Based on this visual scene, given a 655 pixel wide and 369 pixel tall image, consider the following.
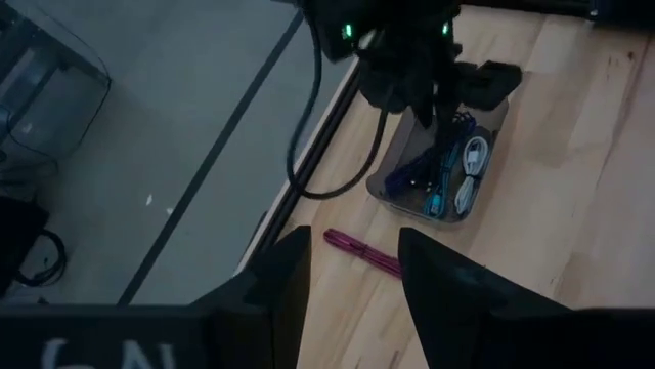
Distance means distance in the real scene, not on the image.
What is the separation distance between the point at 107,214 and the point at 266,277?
2247mm

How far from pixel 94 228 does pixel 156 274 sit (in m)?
0.58

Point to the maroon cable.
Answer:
(362, 252)

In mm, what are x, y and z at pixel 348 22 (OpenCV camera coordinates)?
(15, -139, 278)

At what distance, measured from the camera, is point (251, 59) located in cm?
201.0

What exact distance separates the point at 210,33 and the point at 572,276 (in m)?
2.43

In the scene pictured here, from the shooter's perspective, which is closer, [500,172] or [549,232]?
[549,232]

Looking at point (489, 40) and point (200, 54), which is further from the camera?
point (200, 54)

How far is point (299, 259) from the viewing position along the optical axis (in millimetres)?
80

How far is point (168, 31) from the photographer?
2.39 m

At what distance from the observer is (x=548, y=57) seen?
52.4 cm

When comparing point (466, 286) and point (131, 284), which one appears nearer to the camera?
point (466, 286)

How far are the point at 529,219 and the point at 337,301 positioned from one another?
29.3 centimetres

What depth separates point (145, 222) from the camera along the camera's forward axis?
1798 mm

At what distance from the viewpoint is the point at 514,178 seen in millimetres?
475

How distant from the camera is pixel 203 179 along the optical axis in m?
1.78

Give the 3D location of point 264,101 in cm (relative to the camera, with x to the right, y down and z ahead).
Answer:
(-36.6, -47.9, 185.2)

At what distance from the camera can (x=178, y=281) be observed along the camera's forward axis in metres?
1.60
